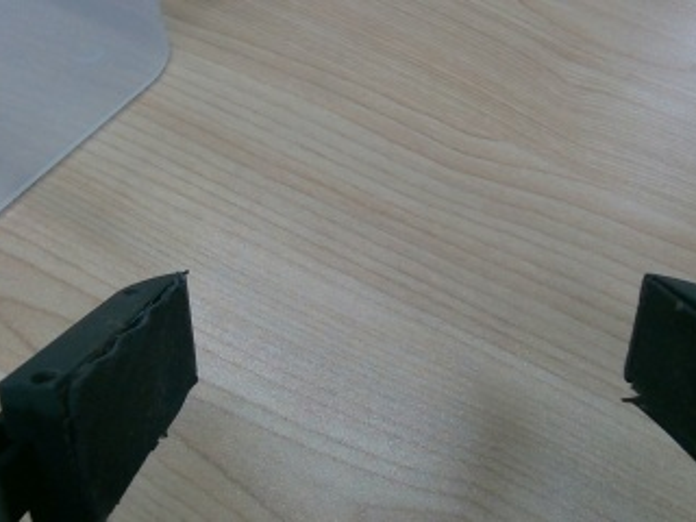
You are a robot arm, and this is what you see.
Give the 3D distance separating point x=475, y=383 and point x=420, y=470. [centimeters]
Answer: 2.7 centimetres
Tell me if point x=203, y=59 is farther away than point x=277, y=299. (Y/N)
Answer: Y
Need depth of point x=560, y=333 from the camera. [centimeters]
Answer: 13.5 centimetres
Point x=188, y=207 closer than point x=420, y=470? (Y/N)
Answer: N
Find the depth of point x=475, y=383. [centimeters]
Answer: 12.5 centimetres
Compute the depth of point x=486, y=416 in camera coordinates. [centimeters]
Answer: 12.1 centimetres
